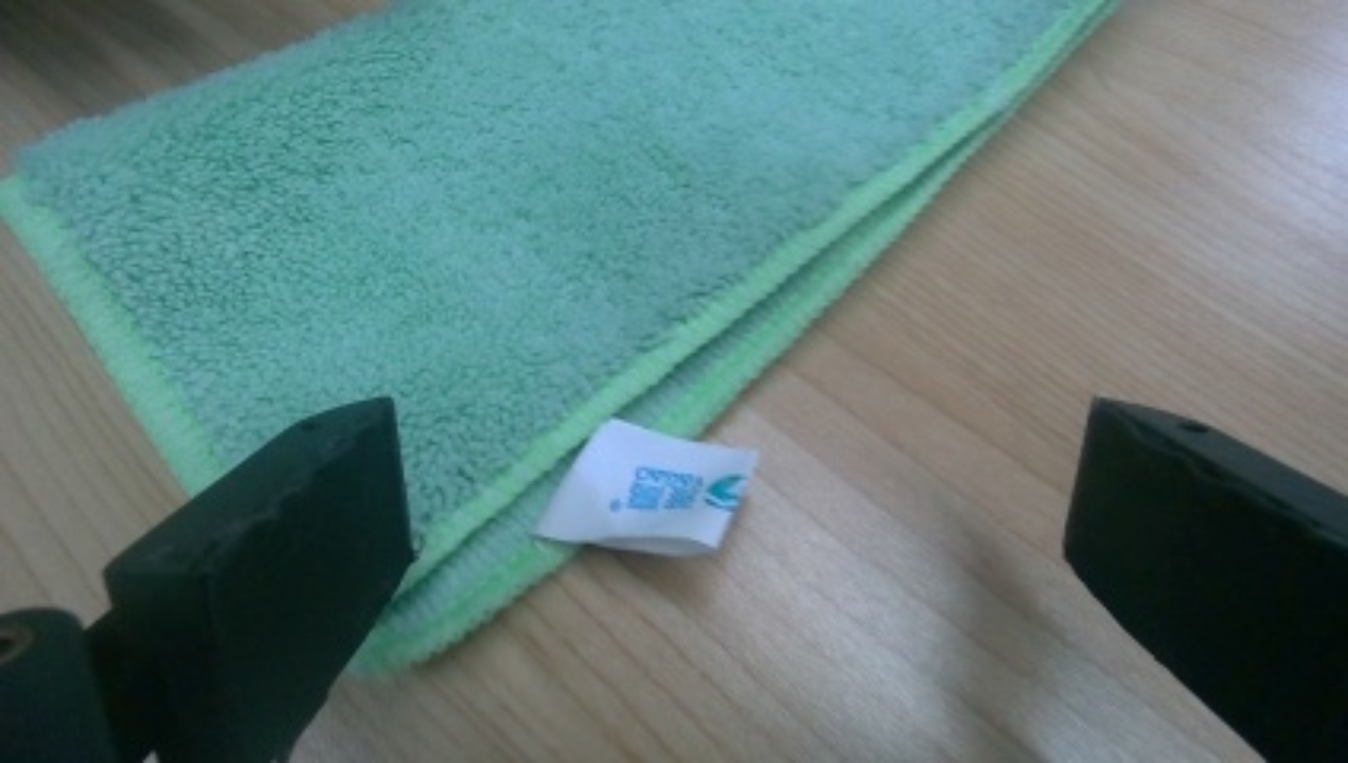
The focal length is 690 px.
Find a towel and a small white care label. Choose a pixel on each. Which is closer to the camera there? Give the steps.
Towel: pixel (513, 214), depth ≈ 13.7 cm
Small white care label: pixel (646, 497), depth ≈ 10.7 cm
Compare the depths: 10.7 < 13.7
Closer: small white care label
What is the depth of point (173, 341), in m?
0.12
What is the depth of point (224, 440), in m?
0.11
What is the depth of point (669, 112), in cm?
14.8
